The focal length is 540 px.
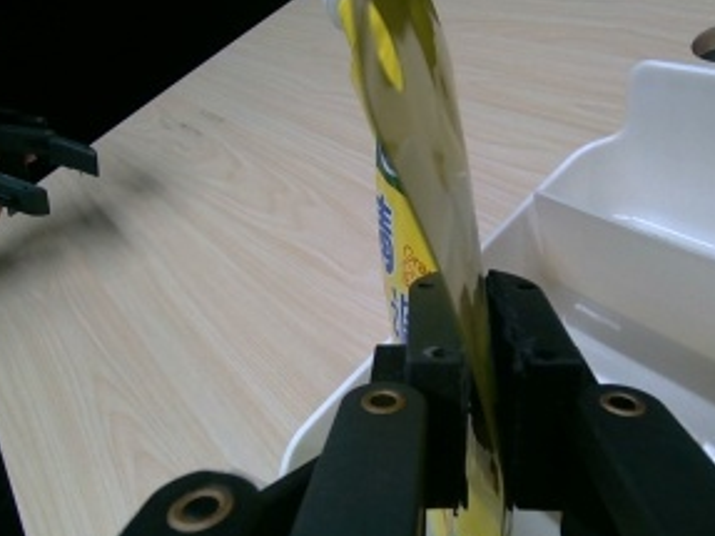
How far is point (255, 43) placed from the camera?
2.212 feet

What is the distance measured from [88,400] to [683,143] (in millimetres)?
375

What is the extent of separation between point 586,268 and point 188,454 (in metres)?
0.232

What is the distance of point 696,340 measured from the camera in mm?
214

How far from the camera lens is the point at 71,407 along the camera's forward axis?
370 millimetres

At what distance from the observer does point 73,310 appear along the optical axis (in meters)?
0.447

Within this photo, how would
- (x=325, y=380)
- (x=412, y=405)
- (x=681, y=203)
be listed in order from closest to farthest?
(x=412, y=405)
(x=681, y=203)
(x=325, y=380)

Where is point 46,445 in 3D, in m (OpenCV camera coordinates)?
(-0.193, 0.111, 0.358)

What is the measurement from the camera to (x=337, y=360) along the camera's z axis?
304 millimetres

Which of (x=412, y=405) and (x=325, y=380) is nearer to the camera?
(x=412, y=405)

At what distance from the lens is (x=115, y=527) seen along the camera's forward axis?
0.967ft

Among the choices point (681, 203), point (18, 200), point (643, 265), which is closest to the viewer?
point (643, 265)

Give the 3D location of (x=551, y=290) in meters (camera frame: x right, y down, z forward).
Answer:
(0.099, 0.011, 0.267)

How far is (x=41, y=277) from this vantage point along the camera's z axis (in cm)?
50.1

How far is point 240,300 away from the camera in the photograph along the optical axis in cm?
37.3

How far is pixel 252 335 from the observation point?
1.132 ft

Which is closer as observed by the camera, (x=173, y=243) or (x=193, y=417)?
(x=193, y=417)

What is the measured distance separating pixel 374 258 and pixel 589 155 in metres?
0.144

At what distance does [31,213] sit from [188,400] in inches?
8.59

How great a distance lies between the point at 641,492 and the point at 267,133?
496mm

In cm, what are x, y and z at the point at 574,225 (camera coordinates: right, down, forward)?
(9.6, -1.9, 23.2)

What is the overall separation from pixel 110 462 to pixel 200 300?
0.115 metres

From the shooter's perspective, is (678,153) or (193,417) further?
(193,417)
